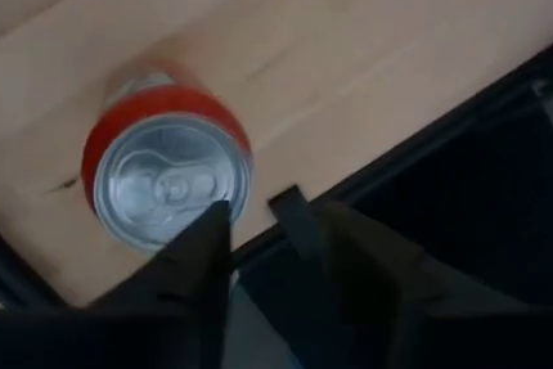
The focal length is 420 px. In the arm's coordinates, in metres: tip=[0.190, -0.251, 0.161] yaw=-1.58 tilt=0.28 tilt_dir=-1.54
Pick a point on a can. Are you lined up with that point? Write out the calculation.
Can: at (167, 152)
Spot straight below the gripper: (227, 165)
Gap right in the picture ≈ -0.021 m
Gap up in the picture ≈ 0.007 m
Picture right, in the arm's axes = (cos(yaw), sin(yaw)) = (cos(-1.58), sin(-1.58)) = (-0.009, -1.000)
Picture up, in the arm's axes = (-sin(yaw), cos(yaw)) = (1.000, -0.009)
Move = gap right × picture right + gap up × picture up = -0.021 × (-0.009, -1.000) + 0.007 × (1.000, -0.009) = (0.007, 0.021) m
New position = tip + move = (0.190, -0.251) + (0.007, 0.021) = (0.197, -0.230) m
Distance to move = √(0.007² + 0.021²) = 0.022 m
Lined up (within 0.02 m)? 0.022 ≥ 0.02, so no
